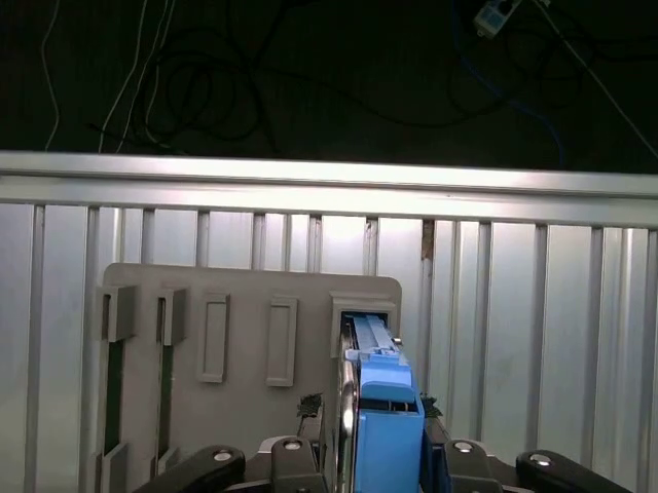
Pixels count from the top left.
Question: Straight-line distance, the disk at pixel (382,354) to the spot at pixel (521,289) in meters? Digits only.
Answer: 0.182

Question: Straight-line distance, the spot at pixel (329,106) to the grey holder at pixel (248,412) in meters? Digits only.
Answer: 0.976

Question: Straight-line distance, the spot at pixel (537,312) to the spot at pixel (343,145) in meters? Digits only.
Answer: 0.895

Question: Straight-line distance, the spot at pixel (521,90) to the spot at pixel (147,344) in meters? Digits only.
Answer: 1.151

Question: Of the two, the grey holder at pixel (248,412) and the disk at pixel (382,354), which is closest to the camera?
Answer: disk

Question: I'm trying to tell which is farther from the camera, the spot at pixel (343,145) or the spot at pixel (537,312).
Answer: spot at pixel (343,145)

